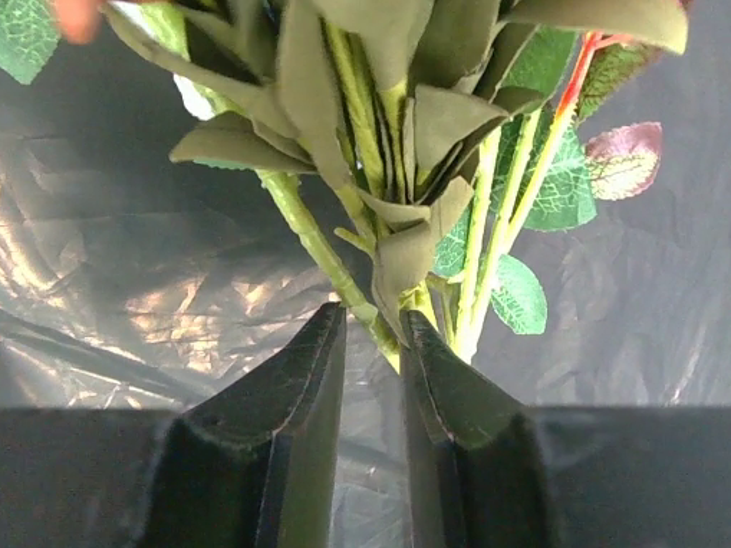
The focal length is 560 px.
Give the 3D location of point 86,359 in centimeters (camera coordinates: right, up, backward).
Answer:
(-7.9, -2.4, -16.3)

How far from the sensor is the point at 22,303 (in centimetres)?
14.9

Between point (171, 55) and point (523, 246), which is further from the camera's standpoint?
point (523, 246)

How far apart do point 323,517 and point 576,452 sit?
8.4 centimetres

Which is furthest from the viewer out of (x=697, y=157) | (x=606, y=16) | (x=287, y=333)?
(x=697, y=157)

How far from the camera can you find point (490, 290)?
0.155 metres

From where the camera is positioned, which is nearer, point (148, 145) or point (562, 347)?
point (148, 145)

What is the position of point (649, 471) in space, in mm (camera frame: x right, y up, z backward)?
(16, -11, -32)

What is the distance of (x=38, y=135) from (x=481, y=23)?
0.346 ft

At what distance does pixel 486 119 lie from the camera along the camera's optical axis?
0.096 meters

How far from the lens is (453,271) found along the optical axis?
153mm

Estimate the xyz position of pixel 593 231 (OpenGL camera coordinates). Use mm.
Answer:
(83, 15, -200)

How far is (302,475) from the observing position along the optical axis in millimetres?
76

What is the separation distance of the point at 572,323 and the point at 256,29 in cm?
17.7

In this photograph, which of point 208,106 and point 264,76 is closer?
point 264,76

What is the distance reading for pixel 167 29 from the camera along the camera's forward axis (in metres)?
0.088

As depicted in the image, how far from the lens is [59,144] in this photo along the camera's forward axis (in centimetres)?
13.3

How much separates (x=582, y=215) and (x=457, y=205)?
4.4 cm

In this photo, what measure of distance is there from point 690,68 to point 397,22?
15.0cm

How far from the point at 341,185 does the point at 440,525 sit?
6.4cm

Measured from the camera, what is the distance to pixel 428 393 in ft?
0.285

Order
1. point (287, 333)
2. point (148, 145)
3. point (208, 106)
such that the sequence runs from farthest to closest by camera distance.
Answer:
point (287, 333) → point (148, 145) → point (208, 106)

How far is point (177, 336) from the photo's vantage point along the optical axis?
6.60 inches
